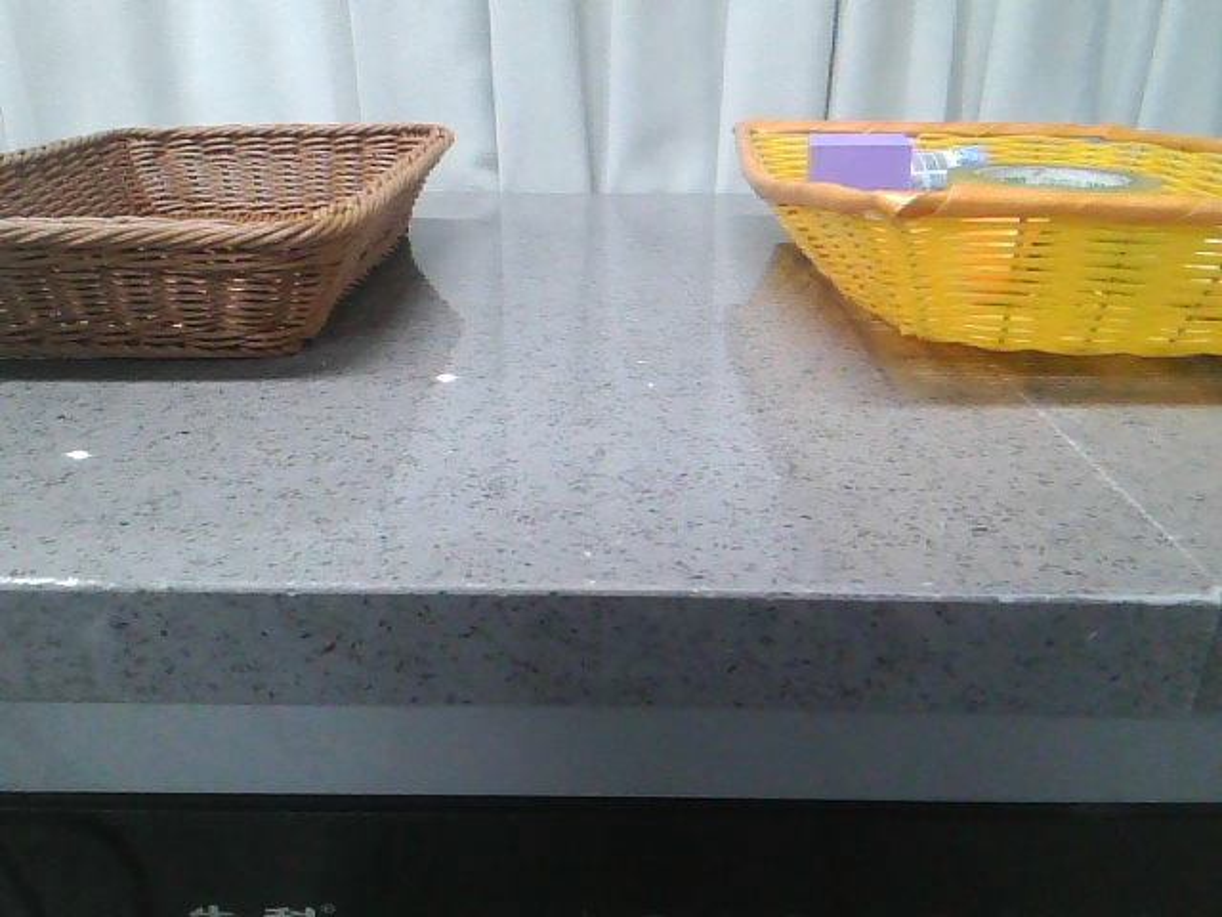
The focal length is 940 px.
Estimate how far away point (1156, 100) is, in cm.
79.4
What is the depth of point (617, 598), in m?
0.252
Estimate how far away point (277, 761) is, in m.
0.298
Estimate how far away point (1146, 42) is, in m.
0.801
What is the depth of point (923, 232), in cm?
33.3
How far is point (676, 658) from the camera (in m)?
0.257
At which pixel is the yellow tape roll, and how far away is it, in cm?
(1028, 176), 57.4 cm
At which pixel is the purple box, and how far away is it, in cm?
(863, 159), 56.8 cm
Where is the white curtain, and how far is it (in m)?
(533, 96), 0.797 m
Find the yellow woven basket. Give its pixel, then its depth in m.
(1137, 268), 0.340 m
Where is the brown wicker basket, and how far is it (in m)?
(132, 239), 0.359 m
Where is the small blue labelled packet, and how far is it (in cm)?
(927, 170), 64.0 cm
